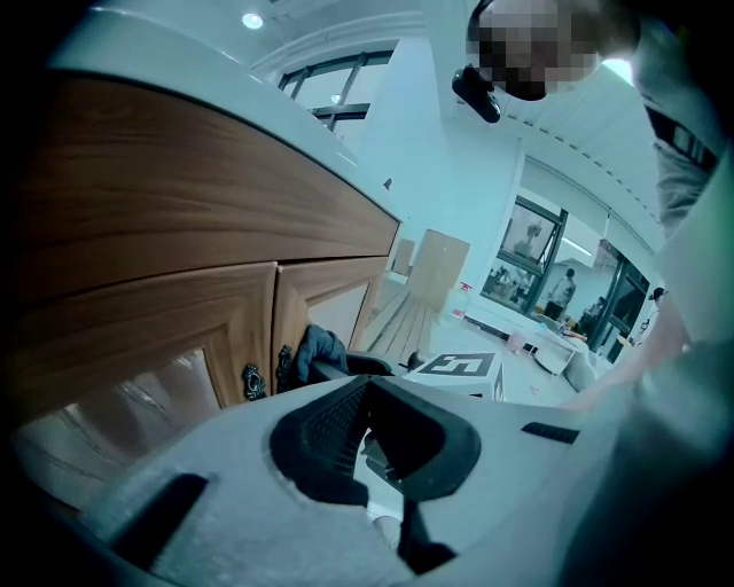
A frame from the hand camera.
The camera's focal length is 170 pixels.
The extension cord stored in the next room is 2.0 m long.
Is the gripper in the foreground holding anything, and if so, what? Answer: Nothing clearly visible
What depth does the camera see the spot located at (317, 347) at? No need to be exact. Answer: approx. 0.2 m
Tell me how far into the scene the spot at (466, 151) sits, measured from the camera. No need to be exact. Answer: approx. 1.8 m
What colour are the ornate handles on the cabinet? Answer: Black
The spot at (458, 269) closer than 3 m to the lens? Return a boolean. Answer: true
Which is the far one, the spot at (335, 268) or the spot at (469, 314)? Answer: the spot at (469, 314)
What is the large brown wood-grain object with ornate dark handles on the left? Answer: It is a wooden cabinet.
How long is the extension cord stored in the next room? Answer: 2.0 m
